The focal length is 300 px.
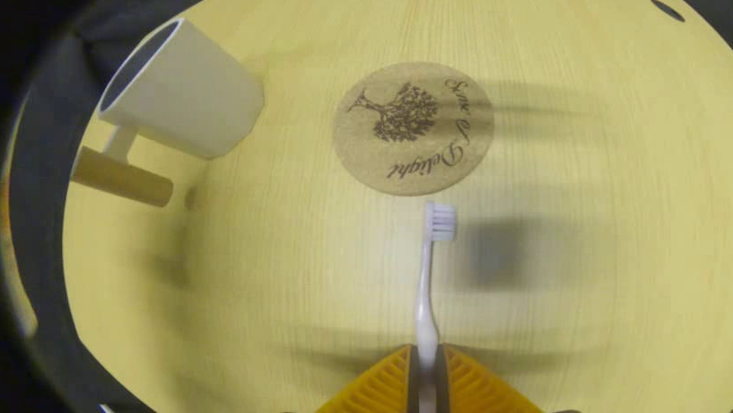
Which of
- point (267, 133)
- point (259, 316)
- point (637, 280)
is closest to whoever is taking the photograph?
point (637, 280)

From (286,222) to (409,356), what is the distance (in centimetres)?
10.8

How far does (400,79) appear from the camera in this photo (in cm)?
16.1

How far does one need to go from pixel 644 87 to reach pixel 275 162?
0.862 ft

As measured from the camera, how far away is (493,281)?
0.128 metres

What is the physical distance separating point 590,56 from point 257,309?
29.7 cm

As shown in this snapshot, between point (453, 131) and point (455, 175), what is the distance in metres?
0.028

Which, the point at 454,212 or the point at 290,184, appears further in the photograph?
the point at 290,184

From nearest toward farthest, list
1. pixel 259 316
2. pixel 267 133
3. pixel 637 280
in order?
pixel 637 280
pixel 259 316
pixel 267 133

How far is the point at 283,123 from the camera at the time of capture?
0.183 metres

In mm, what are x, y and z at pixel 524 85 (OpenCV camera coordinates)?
(90, -86, 142)

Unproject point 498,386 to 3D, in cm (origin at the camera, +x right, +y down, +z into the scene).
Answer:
(4.7, 7.9, 8.3)

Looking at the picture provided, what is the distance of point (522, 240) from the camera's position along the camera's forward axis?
12.8 cm

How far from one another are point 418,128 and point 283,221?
0.320 feet

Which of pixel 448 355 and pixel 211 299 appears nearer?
pixel 448 355

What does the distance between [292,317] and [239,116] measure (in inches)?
5.82

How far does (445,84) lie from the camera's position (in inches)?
6.00

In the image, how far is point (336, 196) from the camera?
0.527 ft

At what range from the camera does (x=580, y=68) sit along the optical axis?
5.20 inches

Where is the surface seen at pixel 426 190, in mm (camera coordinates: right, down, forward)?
(30, -9, 144)

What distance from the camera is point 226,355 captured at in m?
0.168

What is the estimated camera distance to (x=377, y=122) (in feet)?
0.519

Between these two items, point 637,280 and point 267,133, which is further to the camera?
point 267,133
